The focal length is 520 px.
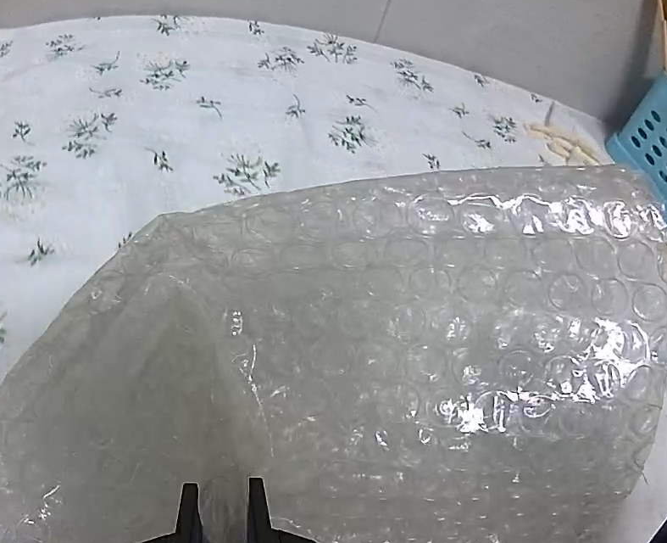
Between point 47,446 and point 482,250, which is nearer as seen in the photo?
point 47,446

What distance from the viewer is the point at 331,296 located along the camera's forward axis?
15.9 cm

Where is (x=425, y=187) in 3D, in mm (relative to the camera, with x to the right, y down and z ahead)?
(32, -30, 180)

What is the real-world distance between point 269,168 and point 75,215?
0.439ft

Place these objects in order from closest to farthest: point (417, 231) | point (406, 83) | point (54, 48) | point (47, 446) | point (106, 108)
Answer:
point (47, 446) → point (417, 231) → point (106, 108) → point (54, 48) → point (406, 83)

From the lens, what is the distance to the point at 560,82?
0.55 metres

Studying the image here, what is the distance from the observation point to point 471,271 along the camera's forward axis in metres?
0.17

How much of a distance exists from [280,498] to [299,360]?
0.04 m

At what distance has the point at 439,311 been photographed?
0.16m

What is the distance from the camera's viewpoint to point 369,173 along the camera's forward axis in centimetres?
38.3

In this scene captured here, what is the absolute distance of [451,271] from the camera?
0.17 m

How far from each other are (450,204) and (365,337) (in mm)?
58

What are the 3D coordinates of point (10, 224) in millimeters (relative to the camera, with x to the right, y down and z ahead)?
(-192, -37, 274)

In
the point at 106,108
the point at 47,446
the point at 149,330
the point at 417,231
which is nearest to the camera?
the point at 47,446

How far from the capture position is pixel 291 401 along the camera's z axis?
14.3 centimetres

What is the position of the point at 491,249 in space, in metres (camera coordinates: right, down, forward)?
(0.054, -0.009, 0.174)

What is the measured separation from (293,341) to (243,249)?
34 mm

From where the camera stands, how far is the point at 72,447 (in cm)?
12.4

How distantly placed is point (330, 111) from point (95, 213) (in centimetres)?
20.9

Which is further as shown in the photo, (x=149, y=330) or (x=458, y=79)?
(x=458, y=79)

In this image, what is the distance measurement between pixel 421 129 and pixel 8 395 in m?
0.39

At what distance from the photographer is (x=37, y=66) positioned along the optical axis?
14.46 inches

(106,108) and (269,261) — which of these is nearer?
(269,261)
